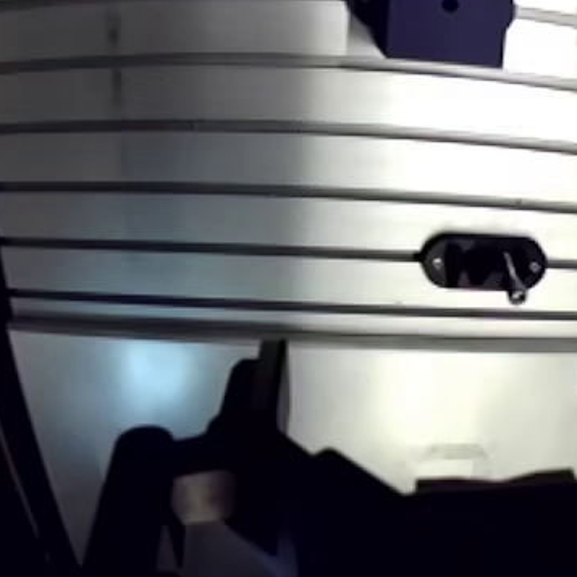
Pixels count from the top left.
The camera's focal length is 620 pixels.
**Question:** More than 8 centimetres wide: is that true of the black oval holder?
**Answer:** No.

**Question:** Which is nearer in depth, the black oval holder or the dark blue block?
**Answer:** The dark blue block.

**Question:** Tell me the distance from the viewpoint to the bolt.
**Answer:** 46 centimetres.

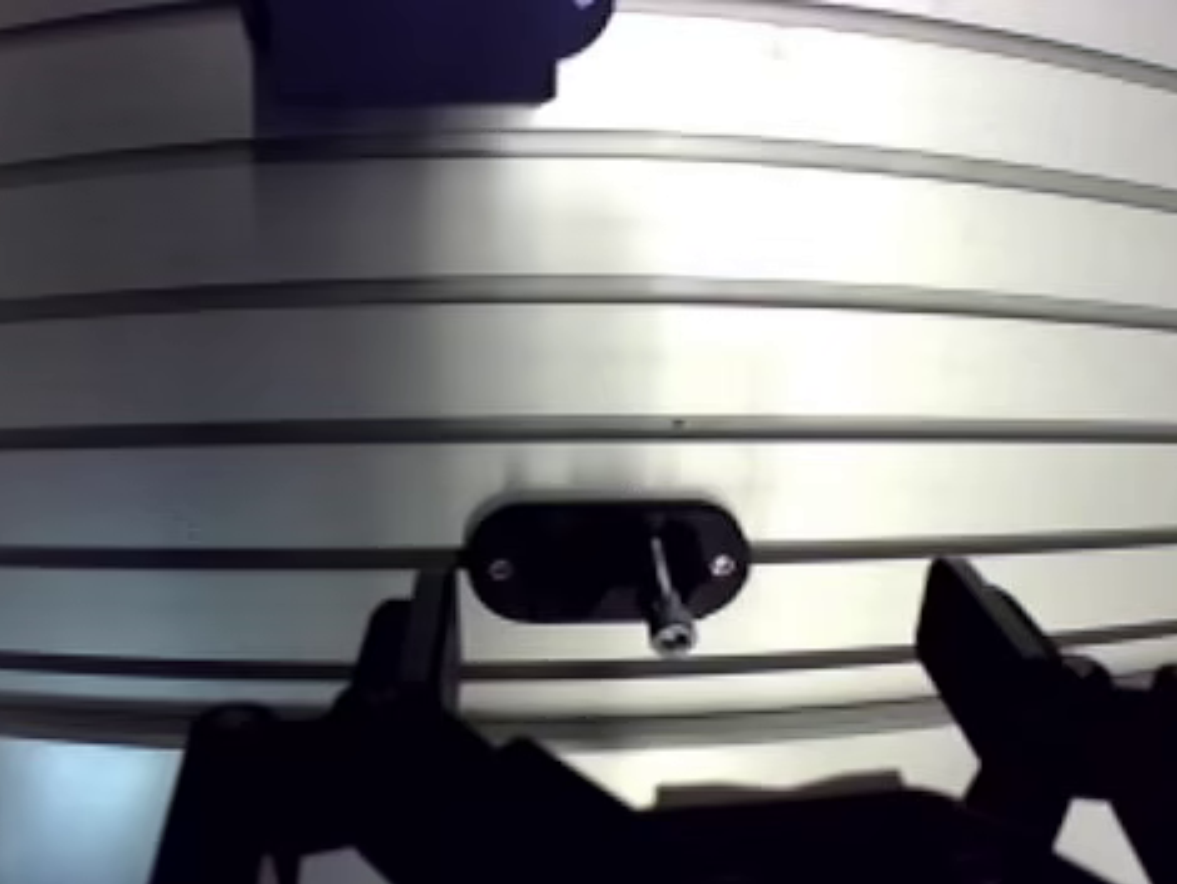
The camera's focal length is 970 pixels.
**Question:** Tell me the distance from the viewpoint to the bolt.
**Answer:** 32 centimetres.

